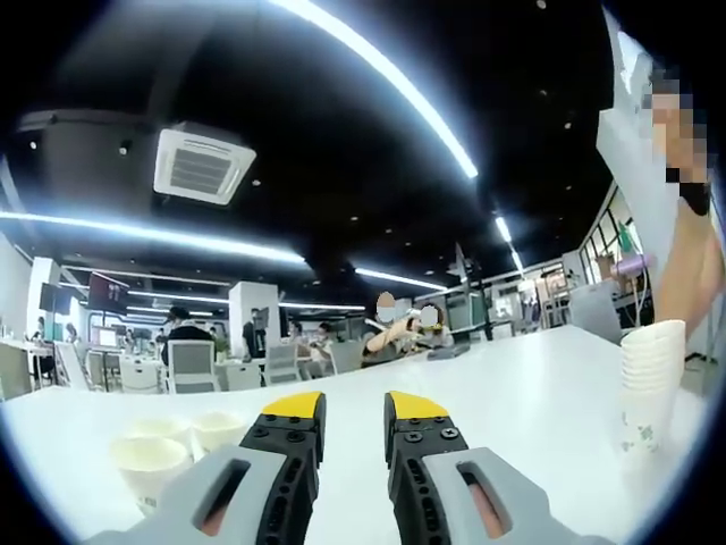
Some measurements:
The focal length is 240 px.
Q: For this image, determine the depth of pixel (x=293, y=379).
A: The camera is 281.2 cm from pixel (x=293, y=379).
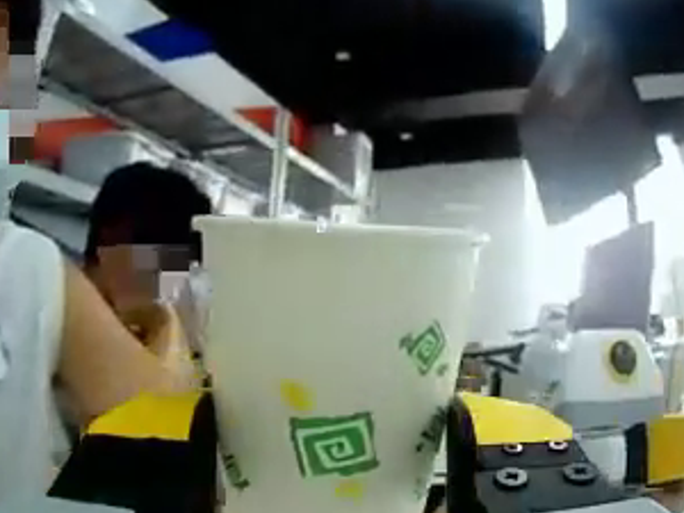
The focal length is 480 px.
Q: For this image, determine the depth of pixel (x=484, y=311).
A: The camera is 468.4 cm from pixel (x=484, y=311).
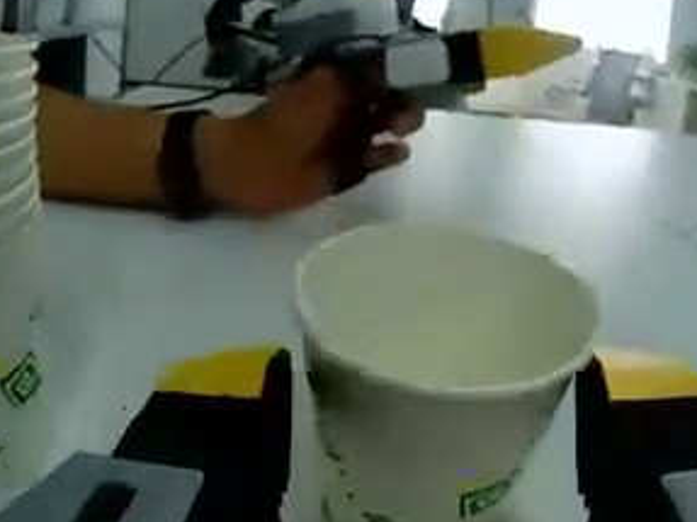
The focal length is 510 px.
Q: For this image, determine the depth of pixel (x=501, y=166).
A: The camera is 53.5 cm from pixel (x=501, y=166).
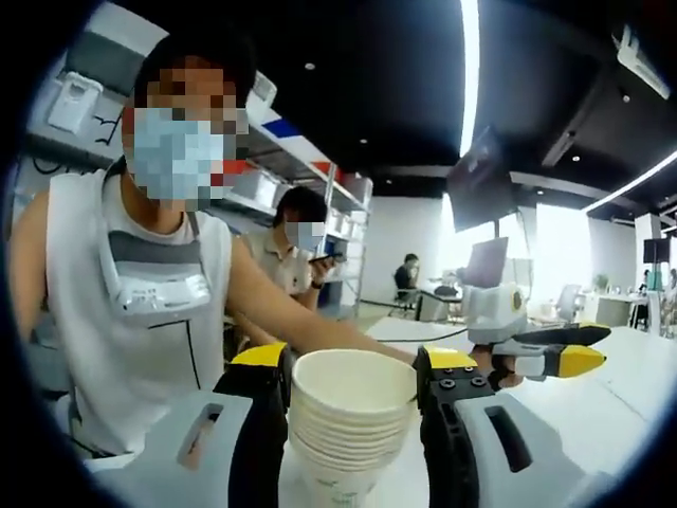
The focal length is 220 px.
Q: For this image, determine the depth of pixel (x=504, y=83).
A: The camera is 152.8 cm from pixel (x=504, y=83).
